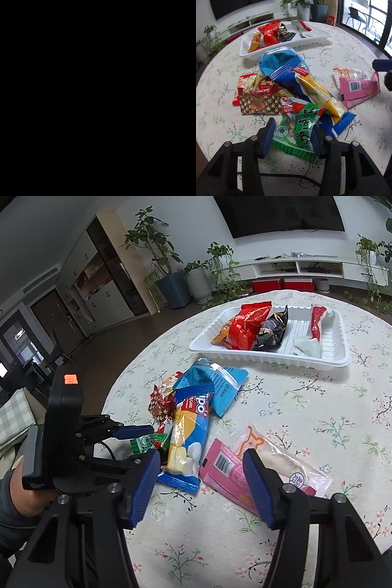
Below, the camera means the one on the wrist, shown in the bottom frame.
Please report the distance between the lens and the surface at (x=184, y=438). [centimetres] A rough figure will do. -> 19 centimetres
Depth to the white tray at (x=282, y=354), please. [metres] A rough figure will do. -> 0.23 metres
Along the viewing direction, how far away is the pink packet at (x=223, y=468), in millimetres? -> 153 millimetres
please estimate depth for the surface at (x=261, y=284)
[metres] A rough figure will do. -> 1.83 metres
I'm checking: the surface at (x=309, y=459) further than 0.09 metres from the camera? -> yes
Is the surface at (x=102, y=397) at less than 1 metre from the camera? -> no
